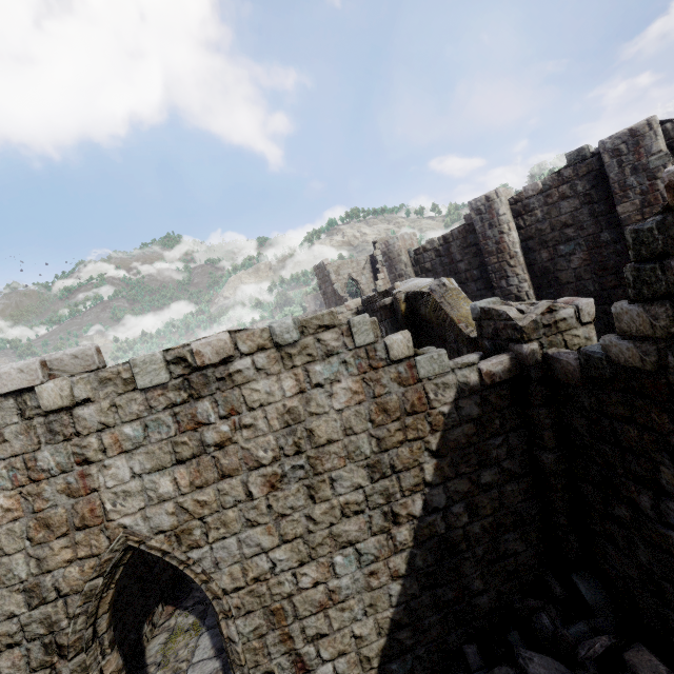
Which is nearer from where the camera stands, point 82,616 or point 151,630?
point 82,616

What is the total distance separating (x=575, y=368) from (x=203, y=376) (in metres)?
5.33

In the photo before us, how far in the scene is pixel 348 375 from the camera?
529cm

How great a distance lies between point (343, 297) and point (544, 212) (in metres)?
15.0

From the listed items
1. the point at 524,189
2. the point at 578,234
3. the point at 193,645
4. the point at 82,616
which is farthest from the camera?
the point at 524,189

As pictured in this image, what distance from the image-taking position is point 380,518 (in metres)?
5.39

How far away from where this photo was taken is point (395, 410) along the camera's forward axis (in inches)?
211

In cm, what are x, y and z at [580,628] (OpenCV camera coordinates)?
(361, 431, 499)

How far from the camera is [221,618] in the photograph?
5.07 meters

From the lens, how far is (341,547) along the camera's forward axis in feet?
17.4

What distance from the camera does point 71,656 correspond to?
458cm

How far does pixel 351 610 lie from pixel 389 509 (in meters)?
1.71

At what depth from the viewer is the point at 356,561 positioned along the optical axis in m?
5.35

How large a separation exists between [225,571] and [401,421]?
347 cm

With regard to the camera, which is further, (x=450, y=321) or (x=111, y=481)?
(x=450, y=321)

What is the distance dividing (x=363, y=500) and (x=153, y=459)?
3.22 meters

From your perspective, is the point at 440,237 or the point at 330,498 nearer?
the point at 330,498

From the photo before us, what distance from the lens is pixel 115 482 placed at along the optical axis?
477 centimetres

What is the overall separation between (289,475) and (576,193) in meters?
12.7

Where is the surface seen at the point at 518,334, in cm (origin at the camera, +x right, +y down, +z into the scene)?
(289, -4, 536)

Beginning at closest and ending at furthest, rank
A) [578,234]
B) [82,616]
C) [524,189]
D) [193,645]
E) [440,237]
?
[82,616] → [193,645] → [578,234] → [524,189] → [440,237]

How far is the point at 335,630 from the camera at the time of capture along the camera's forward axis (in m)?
5.34

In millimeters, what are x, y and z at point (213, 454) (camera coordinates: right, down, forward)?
(-1823, 1730, 4965)
